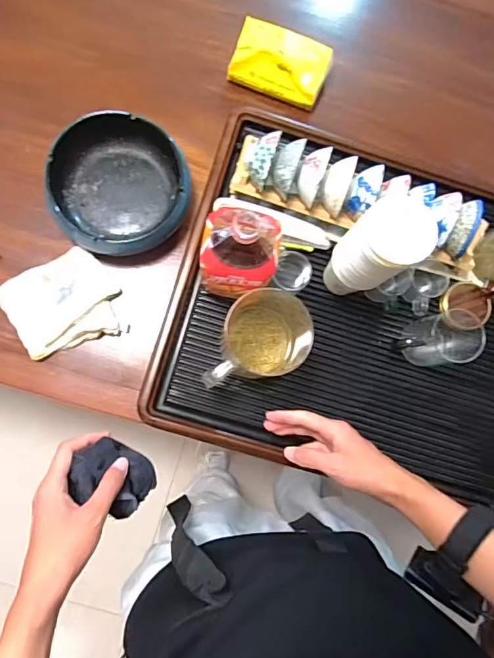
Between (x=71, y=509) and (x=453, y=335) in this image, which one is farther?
(x=453, y=335)

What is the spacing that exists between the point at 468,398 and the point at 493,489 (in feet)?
0.46

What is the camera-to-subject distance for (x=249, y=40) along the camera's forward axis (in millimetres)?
725

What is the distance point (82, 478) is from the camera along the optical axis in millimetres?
431

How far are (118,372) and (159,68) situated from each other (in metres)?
0.51

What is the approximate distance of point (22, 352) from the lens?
669 mm

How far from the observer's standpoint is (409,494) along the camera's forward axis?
45.0cm

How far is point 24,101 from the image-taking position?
0.74 metres

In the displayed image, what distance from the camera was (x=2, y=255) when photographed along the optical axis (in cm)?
68.0

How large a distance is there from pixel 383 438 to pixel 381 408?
4.5 cm

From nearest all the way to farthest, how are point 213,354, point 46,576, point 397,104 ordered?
point 46,576 < point 213,354 < point 397,104

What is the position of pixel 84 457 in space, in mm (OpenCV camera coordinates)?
(-154, 121, 438)

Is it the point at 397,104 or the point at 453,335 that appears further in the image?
the point at 397,104

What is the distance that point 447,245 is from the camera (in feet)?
2.13

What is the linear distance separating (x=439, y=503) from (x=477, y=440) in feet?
1.02

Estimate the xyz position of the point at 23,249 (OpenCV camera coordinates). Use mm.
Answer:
(-331, -118, 688)

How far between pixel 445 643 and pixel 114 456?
0.33 metres

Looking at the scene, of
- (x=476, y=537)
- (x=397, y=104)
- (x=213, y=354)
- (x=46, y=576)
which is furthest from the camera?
(x=397, y=104)

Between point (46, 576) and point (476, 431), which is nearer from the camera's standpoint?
point (46, 576)

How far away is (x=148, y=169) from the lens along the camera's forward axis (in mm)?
714

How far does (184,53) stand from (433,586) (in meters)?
0.84

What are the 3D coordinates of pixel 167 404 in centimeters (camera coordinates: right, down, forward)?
(-11.3, 10.6, 65.6)

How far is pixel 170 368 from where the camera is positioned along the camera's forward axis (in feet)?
2.15
